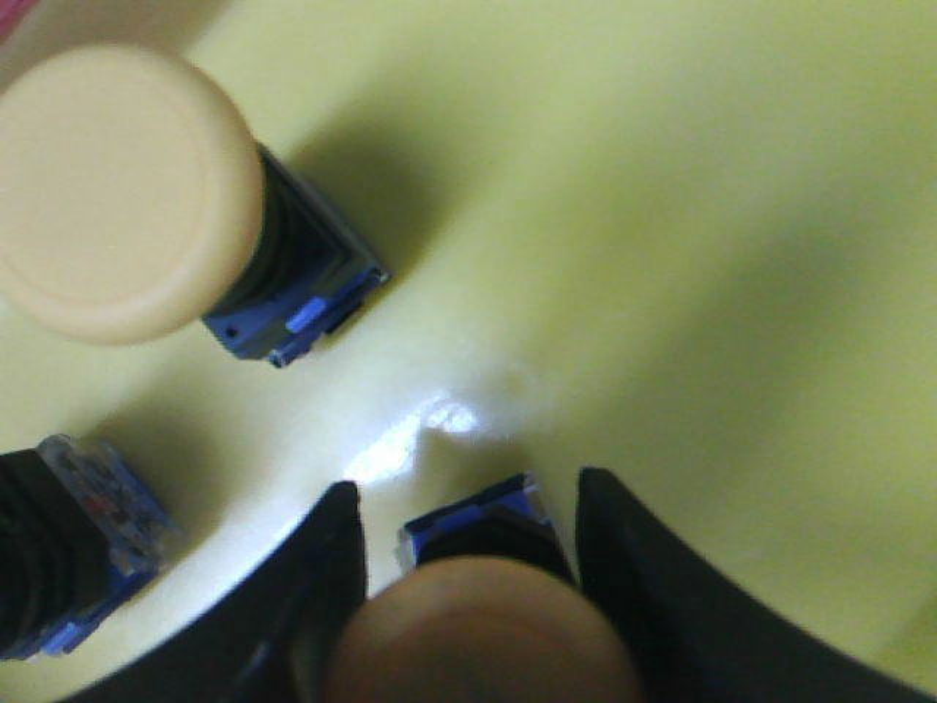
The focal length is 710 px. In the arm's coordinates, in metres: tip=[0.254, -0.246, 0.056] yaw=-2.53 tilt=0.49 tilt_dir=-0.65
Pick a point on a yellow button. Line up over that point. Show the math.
Yellow button: pixel (485, 624)
Spot straight below the gripper: (477, 530)
Offset right in the picture ≈ 0.007 m
Offset up in the picture ≈ -0.004 m
Picture right, in the arm's axes = (cos(yaw), sin(yaw)) = (cos(-2.53), sin(-2.53)) = (-0.819, -0.574)
Picture up, in the arm's axes = (-sin(yaw), cos(yaw)) = (0.574, -0.819)
Move = offset right * picture right + offset up * picture up = 0.007 * (-0.819, -0.574) + (-0.004) * (0.574, -0.819) = (-0.008, -0.001) m
New position = tip + move = (0.254, -0.246) + (-0.008, -0.001) = (0.246, -0.247) m
Length of the move = sqrt((-0.008)^2 + (-0.001)^2) = 0.008 m
Lined up before moving (within 0.02 m)? 0.008 < 0.02, so yes
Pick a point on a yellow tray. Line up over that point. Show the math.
Yellow tray: pixel (661, 249)
Spot straight below the gripper: (477, 530)
Offset right in the picture ≈ 0.038 m
Offset up in the picture ≈ 0.055 m
Picture right, in the arm's axes = (cos(yaw), sin(yaw)) = (cos(-2.53), sin(-2.53)) = (-0.819, -0.574)
Picture up, in the arm's axes = (-sin(yaw), cos(yaw)) = (0.574, -0.819)
Move = offset right * picture right + offset up * picture up = 0.038 * (-0.819, -0.574) + 0.055 * (0.574, -0.819) = (0.000, -0.067) m
New position = tip + move = (0.254, -0.246) + (0.000, -0.067) = (0.254, -0.313) m
Length of the move = sqrt(0.000^2 + (-0.067)^2) = 0.067 m
Lined up before moving (within 0.02 m)? 0.067 >= 0.02, so no
